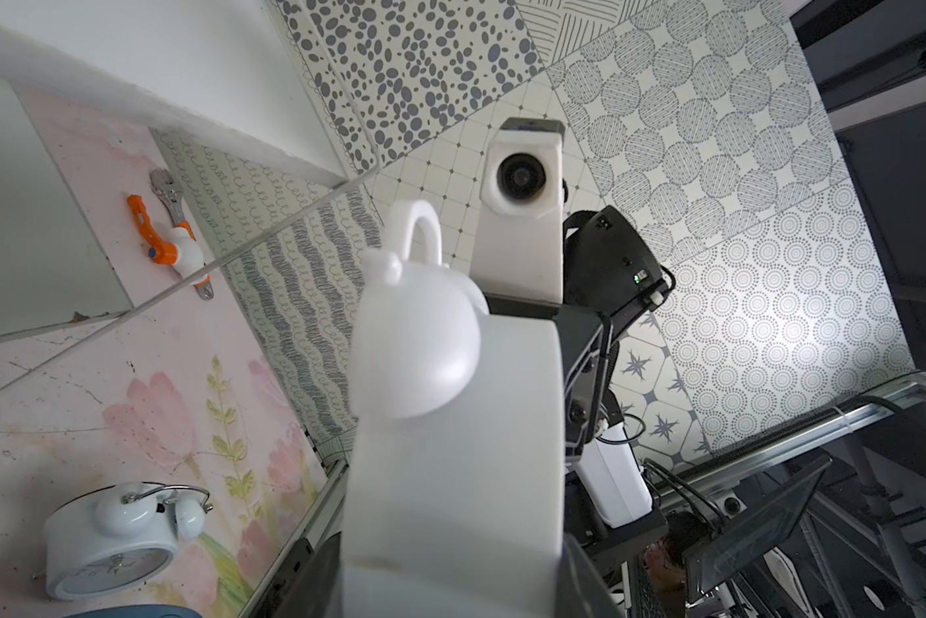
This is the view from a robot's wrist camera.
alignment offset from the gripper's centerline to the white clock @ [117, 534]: Left by 229 millimeters and down by 181 millimeters
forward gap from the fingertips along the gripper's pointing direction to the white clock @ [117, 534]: 150 millimeters
